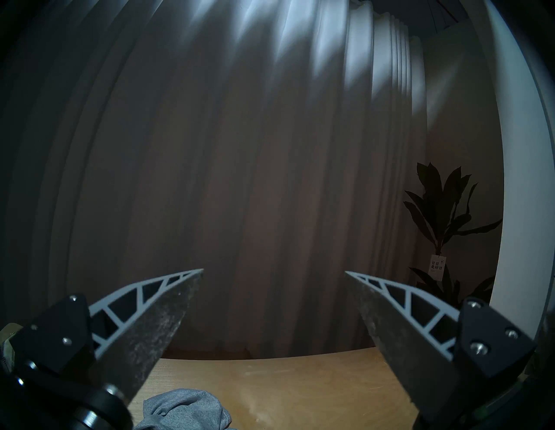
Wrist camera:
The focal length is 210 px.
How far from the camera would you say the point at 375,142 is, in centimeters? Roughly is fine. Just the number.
120
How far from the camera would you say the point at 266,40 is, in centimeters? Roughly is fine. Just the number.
100
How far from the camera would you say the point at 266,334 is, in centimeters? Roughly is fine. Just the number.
100
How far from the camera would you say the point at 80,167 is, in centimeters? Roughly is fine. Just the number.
68
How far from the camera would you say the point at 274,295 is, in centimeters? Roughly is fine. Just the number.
101
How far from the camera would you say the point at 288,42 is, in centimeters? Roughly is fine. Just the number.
105
